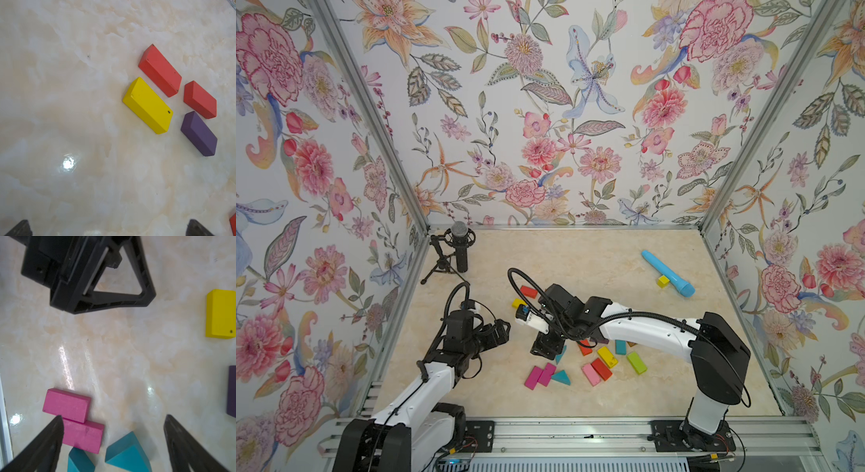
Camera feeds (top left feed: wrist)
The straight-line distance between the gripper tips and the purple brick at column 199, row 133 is 178 mm.
